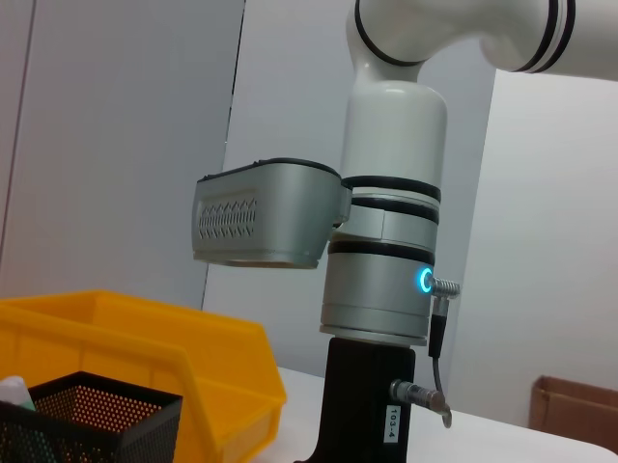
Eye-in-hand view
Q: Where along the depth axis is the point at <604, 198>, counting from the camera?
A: Along the camera's viewing axis, the point at <604, 198> is 255.4 centimetres out.
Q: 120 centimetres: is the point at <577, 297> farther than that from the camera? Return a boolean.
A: True
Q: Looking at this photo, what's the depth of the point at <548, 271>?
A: The z-distance from the camera to the point at <548, 271> is 262.9 centimetres.
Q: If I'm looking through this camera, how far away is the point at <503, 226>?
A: In this image, the depth of the point at <503, 226> is roughly 263.5 centimetres.
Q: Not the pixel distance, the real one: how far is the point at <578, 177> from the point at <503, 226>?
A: The segment joining the point at <578, 177> and the point at <503, 226> has a length of 37.1 centimetres.
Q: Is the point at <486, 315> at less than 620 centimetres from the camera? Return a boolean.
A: True
